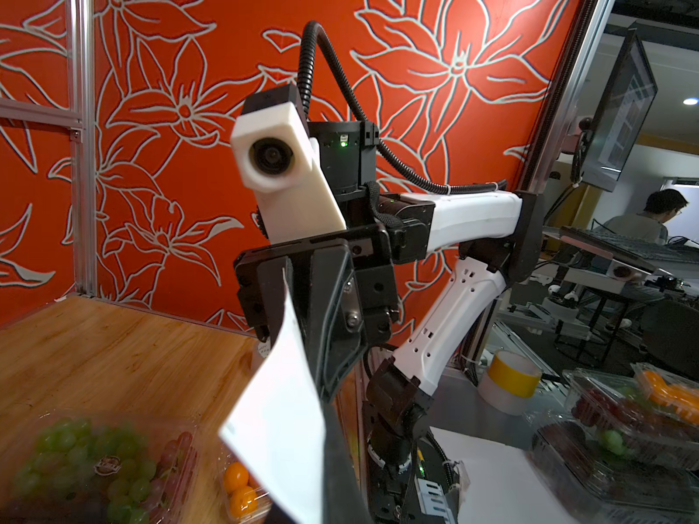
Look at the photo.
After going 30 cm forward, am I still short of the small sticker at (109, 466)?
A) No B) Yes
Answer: A) No
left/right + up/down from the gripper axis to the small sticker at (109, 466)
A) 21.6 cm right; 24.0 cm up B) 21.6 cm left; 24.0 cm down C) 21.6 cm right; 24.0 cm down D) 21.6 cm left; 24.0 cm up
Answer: B) 21.6 cm left; 24.0 cm down
